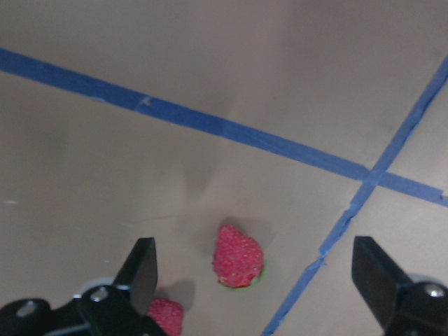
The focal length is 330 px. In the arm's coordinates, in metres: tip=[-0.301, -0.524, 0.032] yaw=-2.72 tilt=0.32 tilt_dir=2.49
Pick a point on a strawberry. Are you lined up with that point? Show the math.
Strawberry: at (239, 253)
Spot straight below the gripper: (240, 204)
Error right in the picture ≈ -0.005 m
Error up in the picture ≈ -0.019 m
Picture right, in the arm's axes = (cos(yaw), sin(yaw)) = (cos(-2.72), sin(-2.72)) = (-0.912, -0.409)
Picture up, in the arm's axes = (-sin(yaw), cos(yaw)) = (0.409, -0.912)
Move = error right × picture right + error up × picture up = -0.005 × (-0.912, -0.409) + (-0.019) × (0.409, -0.912) = (-0.003, 0.019) m
New position = tip + move = (-0.301, -0.524) + (-0.003, 0.019) = (-0.304, -0.505) m
Distance to move = √((-0.003)² + 0.019²) = 0.019 m
Lined up (within 0.02 m)? 0.019 < 0.02, so yes
